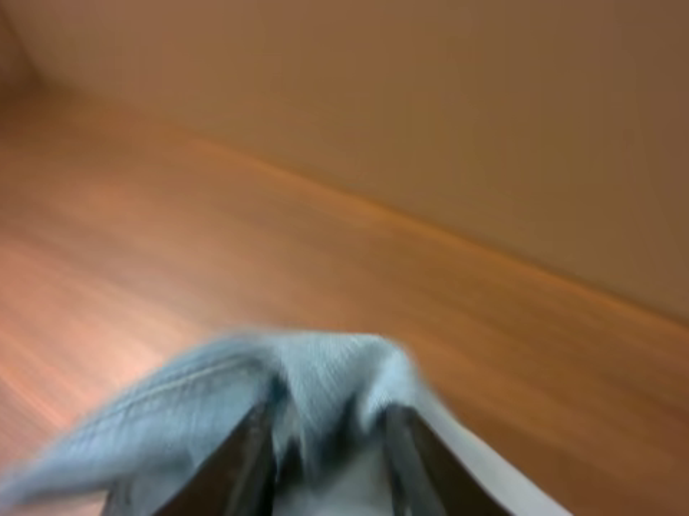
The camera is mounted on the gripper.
Question: Pixel column 129, row 59 — depth, in centimetres? Use a full sentence.
Answer: Pixel column 129, row 59 has a depth from the camera of 58.6 cm.

Question: how far away is pixel column 672, row 429 from pixel column 129, row 59
Report lengths in centimetres. Use a full sentence.
Answer: As the crow flies, pixel column 129, row 59 to pixel column 672, row 429 is 69.9 cm.

Question: Depth order question: does pixel column 83, row 174 come after pixel column 553, row 351 going away from the camera? Write 1 for yes and 0 for no.
Answer: 1

Question: How far is pixel column 26, row 311 to pixel column 83, row 174, in centimetres? Use a full sentence.
Answer: The direct distance between pixel column 26, row 311 and pixel column 83, row 174 works out to 20.2 cm.

Question: Guess how far pixel column 632, row 467 is from the lens. Report lengths in centimetres. Use a full sentence.
Answer: In camera coordinates, pixel column 632, row 467 has a depth of 35.7 cm.

